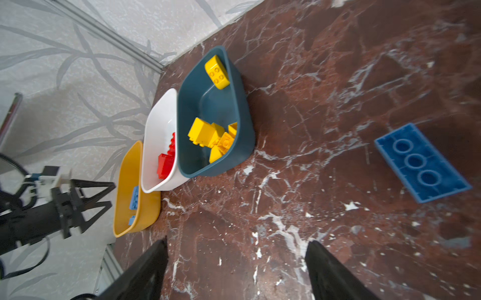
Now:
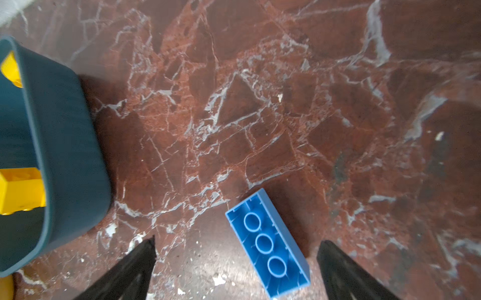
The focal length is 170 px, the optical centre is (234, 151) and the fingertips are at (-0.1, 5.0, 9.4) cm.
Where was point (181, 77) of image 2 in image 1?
[328, 62]
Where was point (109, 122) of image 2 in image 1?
[258, 98]
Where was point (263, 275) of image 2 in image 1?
[415, 185]
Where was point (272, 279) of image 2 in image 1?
[424, 188]
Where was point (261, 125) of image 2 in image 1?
[408, 86]
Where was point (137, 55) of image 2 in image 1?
[289, 54]
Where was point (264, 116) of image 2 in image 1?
[411, 79]
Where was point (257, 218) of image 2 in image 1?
[408, 143]
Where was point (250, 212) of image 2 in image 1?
[400, 138]
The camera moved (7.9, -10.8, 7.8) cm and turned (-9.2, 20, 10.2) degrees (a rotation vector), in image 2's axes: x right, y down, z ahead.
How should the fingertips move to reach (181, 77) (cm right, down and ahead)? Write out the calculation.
In image 1: (328, 62)
Lens distortion: small
Corrected for the turn = (328, 62) rotated by (9.2, -20, -10.2) degrees = (248, 26)
Disparity in x = 248 - 181 = 67 px
Pixels from centre = 248 - 234 = 14 px
Depth = (focal length * move right - pixels from centre * move ahead) / disparity = (170 * 7.9 - 14 * 7.8) / 67 = (1343 - 109.2) / 67 = 1233.8 / 67 = 18.4 cm
Right of the camera ~ -5.7 cm
Down from the camera ~ -7.5 cm
Offset = (right, down, depth) - fingertips = (-5.7, -7.5, 18.4) - (-0.1, 5.0, 9.4) = (-5.6, -12.5, 9.0) cm
Between the fingers? no
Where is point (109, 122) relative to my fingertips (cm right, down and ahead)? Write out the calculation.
In image 1: (258, 98)
Lens distortion: small
Corrected for the turn = (258, 98) rotated by (9.2, -20, -10.2) degrees = (184, 66)
Disparity in x = 184 - 109 = 75 px
Pixels from centre = 184 - 234 = -50 px
Depth = (focal length * move right - pixels from centre * move ahead) / disparity = (170 * 7.9 - (-50) * 7.8) / 75 = (1343 - (-390)) / 75 = 1733 / 75 = 23.1 cm
Right of the camera ~ -17.0 cm
Down from the camera ~ -3.7 cm
Offset = (right, down, depth) - fingertips = (-17.0, -3.7, 23.1) - (-0.1, 5.0, 9.4) = (-16.9, -8.7, 13.7) cm
Between the fingers? no
